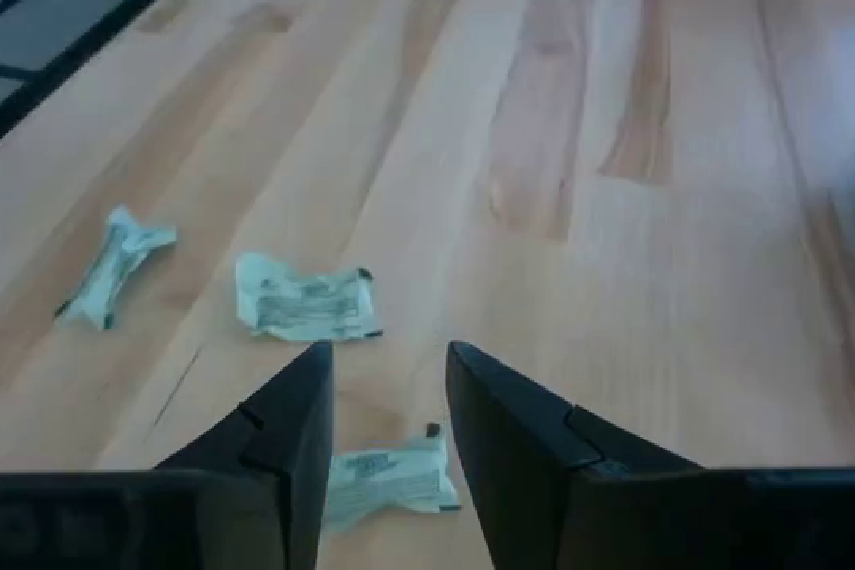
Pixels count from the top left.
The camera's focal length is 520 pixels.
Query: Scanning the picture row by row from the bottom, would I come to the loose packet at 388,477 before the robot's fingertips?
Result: Yes.
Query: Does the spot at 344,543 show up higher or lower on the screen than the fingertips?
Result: In the image, the spot at 344,543 appears lower than the fingertips.
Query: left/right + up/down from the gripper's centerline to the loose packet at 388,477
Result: 0.0 cm left and 4.8 cm down in the gripper's frame.
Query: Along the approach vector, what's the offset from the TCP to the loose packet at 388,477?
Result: 2.3 cm more.
